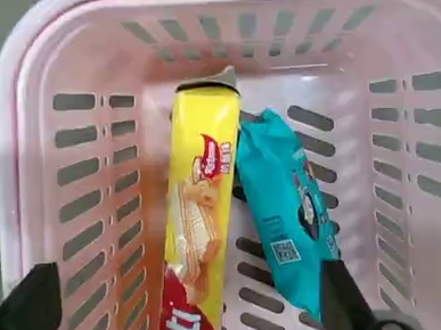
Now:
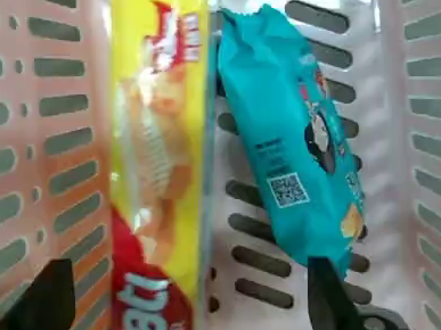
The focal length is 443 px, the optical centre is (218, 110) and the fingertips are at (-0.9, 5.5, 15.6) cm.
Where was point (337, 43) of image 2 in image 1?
[324, 138]
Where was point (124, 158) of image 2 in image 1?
[177, 233]
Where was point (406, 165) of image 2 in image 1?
[372, 232]
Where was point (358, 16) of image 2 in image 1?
[340, 120]
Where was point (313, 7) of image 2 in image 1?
[308, 111]
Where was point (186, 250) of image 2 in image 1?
[214, 296]
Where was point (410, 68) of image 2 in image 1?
[376, 165]
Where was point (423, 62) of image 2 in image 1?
[383, 164]
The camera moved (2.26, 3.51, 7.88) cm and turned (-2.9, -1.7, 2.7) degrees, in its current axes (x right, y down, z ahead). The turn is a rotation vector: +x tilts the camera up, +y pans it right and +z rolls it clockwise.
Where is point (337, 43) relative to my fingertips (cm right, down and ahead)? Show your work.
Same point in image 1: (324, 138)
Lens distortion: small
Without the rotation = (324, 138) rotated by (2.9, 1.7, -2.7) degrees = (338, 110)
Parallax in y = 110 - 43 = 67 px
Pixels from centre = 110 - 110 = 0 px
Depth = (focal length * move down - pixels from centre * move ahead) / parallax = (443 * 3.51 - 0 * 7.88) / 67 = (1554.93 - 0) / 67 = 1554.93 / 67 = 23.2 cm
Right of the camera = (x - centre x) * depth / focal length = (337 - 218) * 23.2 / 443 = 6.2 cm
Down from the camera = (y - centre y) * depth / focal length = (43 - 110) * 23.2 / 443 = -3.5 cm
Offset = (right, down, depth) - fingertips = (6.2, -3.5, 23.2) - (-0.9, 5.5, 15.6) = (7.1, -9.0, 7.6) cm
If I closed now, would that point be between the fingertips? no
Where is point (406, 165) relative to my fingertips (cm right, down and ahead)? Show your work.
Same point in image 1: (372, 232)
Lens distortion: small
Without the rotation = (372, 232) rotated by (2.9, 1.7, -2.7) degrees = (390, 202)
Parallax in y = 202 - 165 = 37 px
Pixels from centre = 202 - 110 = 92 px
Depth = (focal length * move down - pixels from centre * move ahead) / parallax = (443 * 3.51 - 92 * 7.88) / 37 = (1554.93 - 724.96) / 37 = 829.97 / 37 = 22.4 cm
Right of the camera = (x - centre x) * depth / focal length = (406 - 218) * 22.4 / 443 = 9.5 cm
Down from the camera = (y - centre y) * depth / focal length = (165 - 110) * 22.4 / 443 = 2.8 cm
Offset = (right, down, depth) - fingertips = (9.5, 2.8, 22.4) - (-0.9, 5.5, 15.6) = (10.4, -2.7, 6.8) cm
If I closed now, would that point be between the fingertips? no
